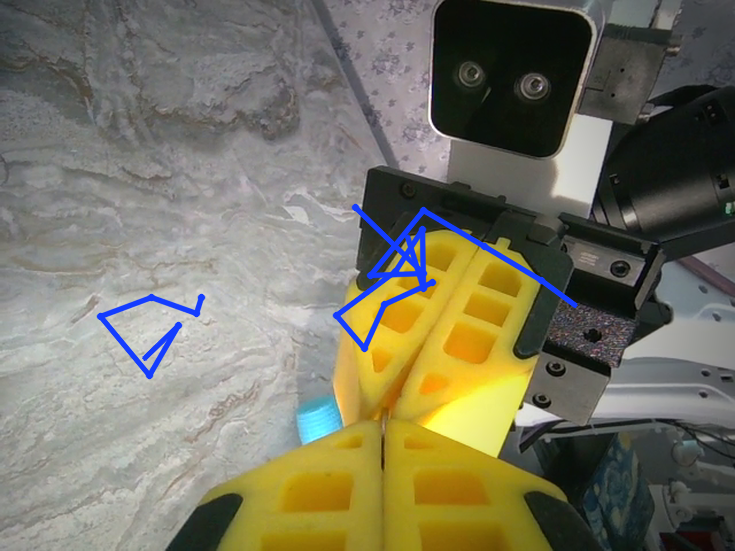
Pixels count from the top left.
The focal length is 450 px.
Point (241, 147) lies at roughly 45 cm from the camera.
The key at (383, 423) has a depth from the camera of 9 cm.
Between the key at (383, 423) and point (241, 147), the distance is 41 cm.
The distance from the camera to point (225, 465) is 34 cm.
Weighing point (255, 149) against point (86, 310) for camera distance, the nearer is point (86, 310).
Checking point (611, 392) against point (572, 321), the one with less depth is point (572, 321).
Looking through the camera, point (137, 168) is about 35 cm away.
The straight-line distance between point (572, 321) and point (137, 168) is 34 cm.
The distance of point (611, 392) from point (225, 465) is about 32 cm.
